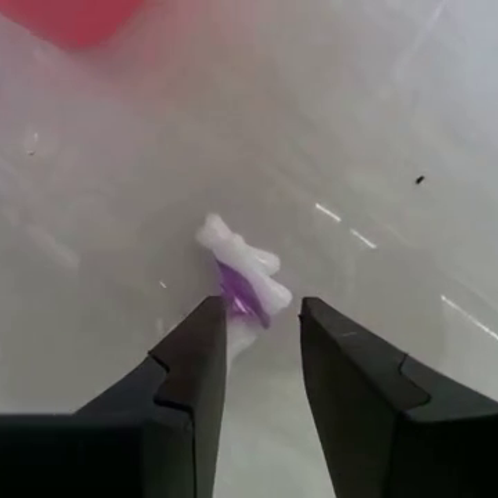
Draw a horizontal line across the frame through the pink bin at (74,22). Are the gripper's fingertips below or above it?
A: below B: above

A

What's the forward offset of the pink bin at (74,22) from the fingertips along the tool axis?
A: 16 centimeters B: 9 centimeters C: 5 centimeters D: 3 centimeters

C

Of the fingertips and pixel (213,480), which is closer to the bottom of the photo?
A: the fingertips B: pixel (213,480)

B

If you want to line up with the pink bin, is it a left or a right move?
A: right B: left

B

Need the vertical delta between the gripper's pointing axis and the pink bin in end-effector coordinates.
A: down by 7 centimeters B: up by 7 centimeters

B

